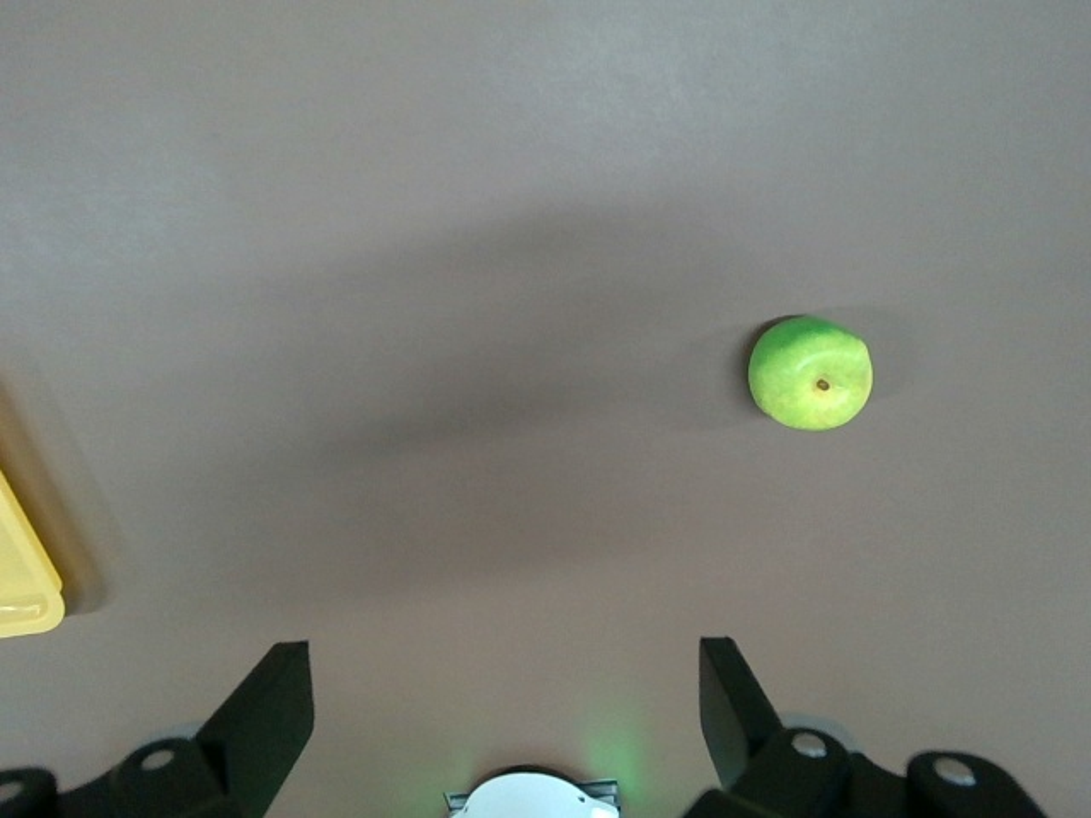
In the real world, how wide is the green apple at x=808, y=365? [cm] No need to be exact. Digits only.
8
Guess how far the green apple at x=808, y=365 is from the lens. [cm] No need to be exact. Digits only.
45
